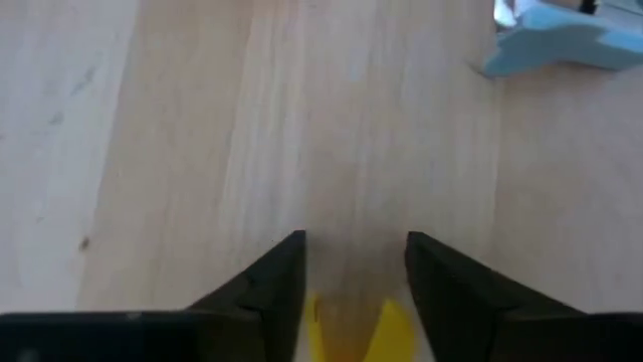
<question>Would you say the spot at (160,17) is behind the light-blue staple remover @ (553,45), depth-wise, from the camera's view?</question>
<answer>yes</answer>
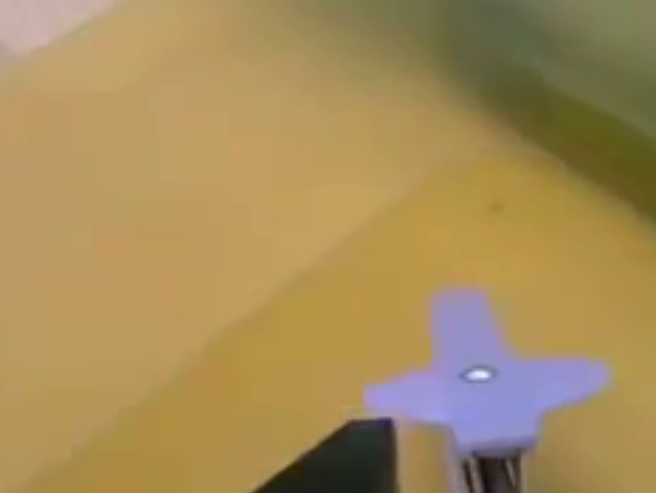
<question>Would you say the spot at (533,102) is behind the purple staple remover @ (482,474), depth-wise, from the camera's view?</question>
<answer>yes</answer>
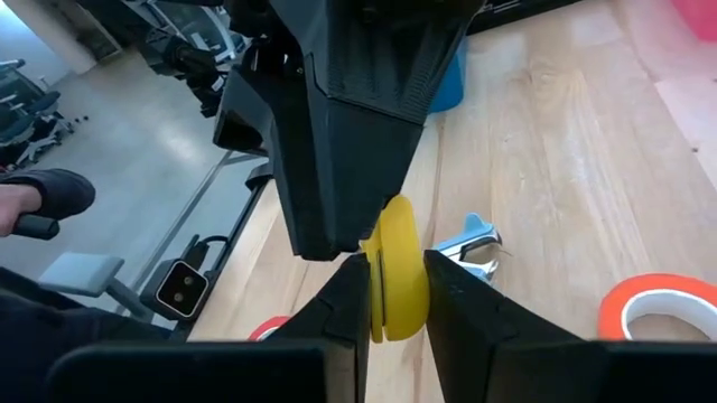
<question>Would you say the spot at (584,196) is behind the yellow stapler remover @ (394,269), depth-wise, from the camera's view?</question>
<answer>yes</answer>
